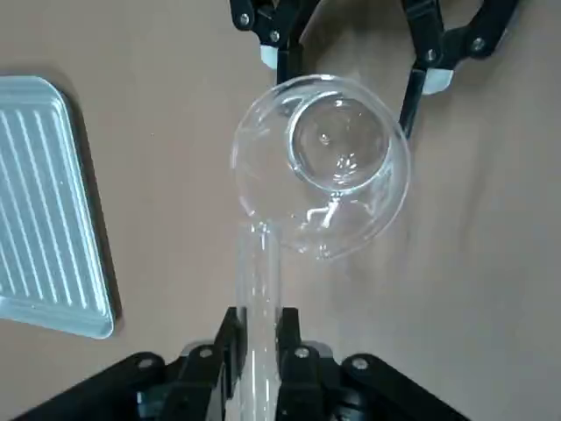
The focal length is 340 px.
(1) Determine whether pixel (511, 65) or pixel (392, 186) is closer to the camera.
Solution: Pixel (392, 186), by the look of it.
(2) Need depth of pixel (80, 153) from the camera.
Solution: About 29.5 centimeters.
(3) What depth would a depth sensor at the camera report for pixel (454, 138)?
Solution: The depth is 21.5 centimeters.
